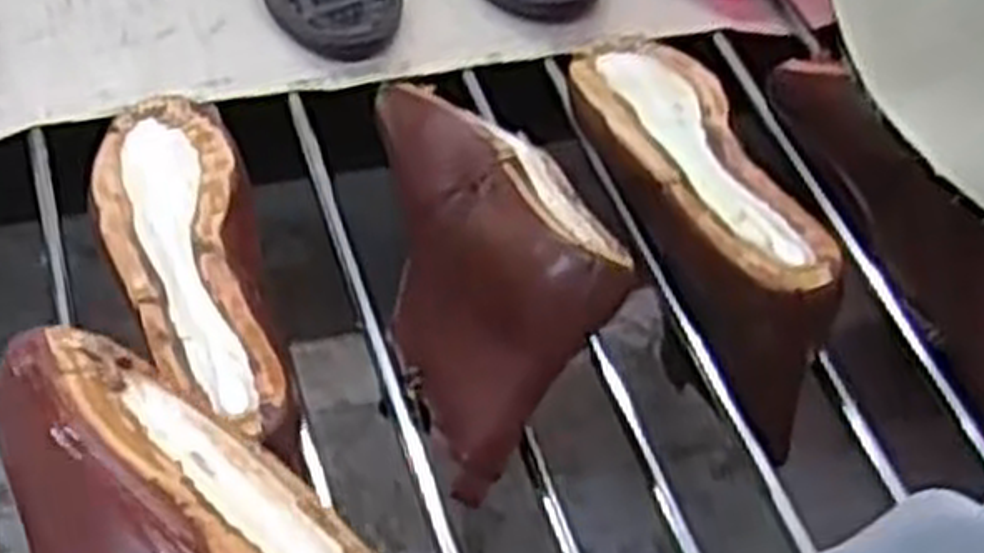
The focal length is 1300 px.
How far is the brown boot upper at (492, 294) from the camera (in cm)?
70.6
